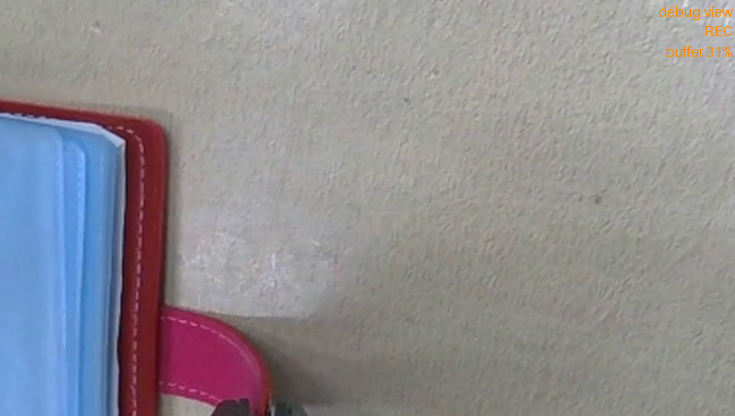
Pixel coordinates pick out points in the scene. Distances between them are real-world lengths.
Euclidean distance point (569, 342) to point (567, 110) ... 0.04 meters
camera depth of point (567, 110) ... 0.14 meters
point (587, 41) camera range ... 0.14 meters
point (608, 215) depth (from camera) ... 0.15 meters
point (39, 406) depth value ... 0.17 meters
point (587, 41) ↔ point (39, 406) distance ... 0.14 meters
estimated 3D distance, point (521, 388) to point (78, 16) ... 0.12 meters
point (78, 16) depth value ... 0.16 meters
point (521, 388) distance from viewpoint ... 0.16 meters
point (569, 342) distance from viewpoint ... 0.15 meters
